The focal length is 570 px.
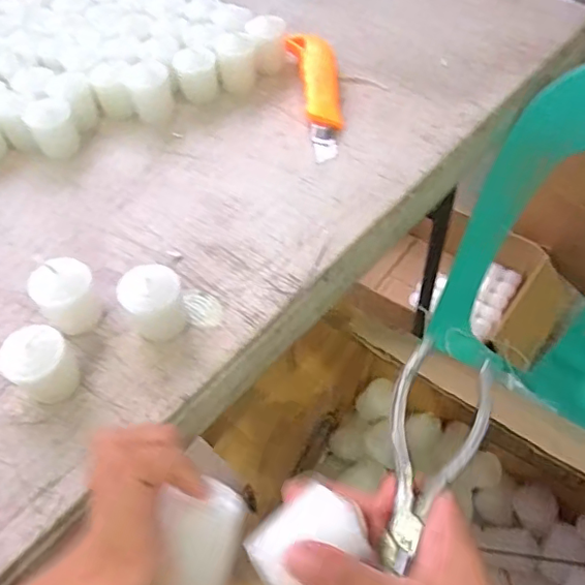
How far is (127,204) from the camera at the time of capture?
47.2 cm

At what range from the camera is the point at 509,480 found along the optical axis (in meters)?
0.58

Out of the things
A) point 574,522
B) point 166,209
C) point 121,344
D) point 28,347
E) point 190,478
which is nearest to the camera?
point 190,478

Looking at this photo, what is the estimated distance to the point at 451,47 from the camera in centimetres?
58.3

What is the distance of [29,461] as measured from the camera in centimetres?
34.1

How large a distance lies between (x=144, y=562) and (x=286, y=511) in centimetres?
7.1

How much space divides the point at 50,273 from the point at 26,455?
11.2 cm

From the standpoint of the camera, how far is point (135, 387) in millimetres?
372

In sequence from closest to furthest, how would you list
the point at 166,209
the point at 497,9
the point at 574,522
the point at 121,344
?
1. the point at 121,344
2. the point at 166,209
3. the point at 574,522
4. the point at 497,9

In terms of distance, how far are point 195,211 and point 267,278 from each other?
92mm

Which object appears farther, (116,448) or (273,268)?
(273,268)

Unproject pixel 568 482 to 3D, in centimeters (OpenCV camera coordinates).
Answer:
(25.1, 17.2, 52.0)

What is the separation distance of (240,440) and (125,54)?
0.37 meters

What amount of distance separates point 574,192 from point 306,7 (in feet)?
2.55

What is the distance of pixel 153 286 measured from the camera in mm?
353

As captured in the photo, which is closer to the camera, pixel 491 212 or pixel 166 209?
pixel 166 209

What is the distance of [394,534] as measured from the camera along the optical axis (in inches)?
10.55

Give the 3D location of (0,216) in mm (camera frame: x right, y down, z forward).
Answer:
(-239, -62, 471)

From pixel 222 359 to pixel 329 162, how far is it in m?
0.21

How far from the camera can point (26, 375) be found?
330 mm

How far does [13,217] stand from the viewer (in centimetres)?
47.0

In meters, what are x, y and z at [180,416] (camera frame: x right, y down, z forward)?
(-0.071, 0.078, 0.364)
